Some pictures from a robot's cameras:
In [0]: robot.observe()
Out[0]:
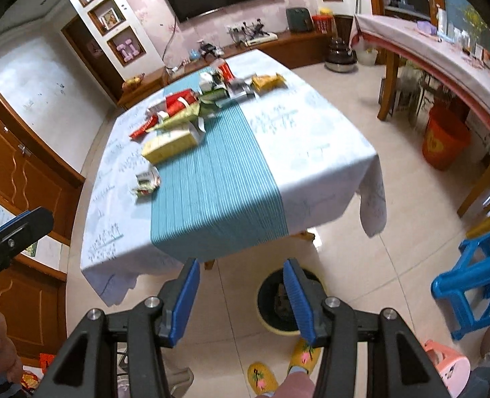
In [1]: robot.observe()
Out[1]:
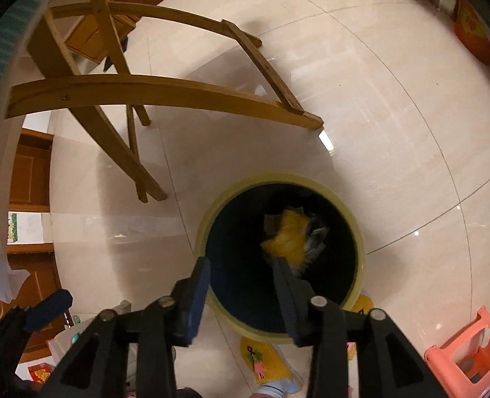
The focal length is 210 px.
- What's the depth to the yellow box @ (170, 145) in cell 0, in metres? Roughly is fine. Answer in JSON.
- {"result_m": 0.39}
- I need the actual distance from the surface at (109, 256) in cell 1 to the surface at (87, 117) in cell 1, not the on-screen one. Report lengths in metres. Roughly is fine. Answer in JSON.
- {"result_m": 0.70}
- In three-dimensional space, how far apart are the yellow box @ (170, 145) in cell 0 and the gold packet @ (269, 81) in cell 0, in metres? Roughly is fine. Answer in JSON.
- {"result_m": 0.28}
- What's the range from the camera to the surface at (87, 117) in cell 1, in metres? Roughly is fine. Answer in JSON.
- {"result_m": 0.19}
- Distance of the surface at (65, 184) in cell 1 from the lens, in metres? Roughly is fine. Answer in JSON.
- {"result_m": 0.76}
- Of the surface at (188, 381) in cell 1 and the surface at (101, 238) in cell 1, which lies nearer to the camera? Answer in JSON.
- {"result": "surface at (188, 381) in cell 1"}
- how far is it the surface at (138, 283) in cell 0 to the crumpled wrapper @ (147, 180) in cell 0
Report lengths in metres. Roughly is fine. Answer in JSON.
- {"result_m": 0.91}
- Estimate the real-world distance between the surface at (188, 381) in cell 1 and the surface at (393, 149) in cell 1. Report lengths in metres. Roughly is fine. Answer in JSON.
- {"result_m": 0.96}
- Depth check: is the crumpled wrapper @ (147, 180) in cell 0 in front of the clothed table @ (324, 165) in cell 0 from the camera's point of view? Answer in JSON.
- {"result": false}
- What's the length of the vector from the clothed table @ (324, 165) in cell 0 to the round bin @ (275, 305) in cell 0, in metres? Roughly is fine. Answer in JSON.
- {"result_m": 0.62}
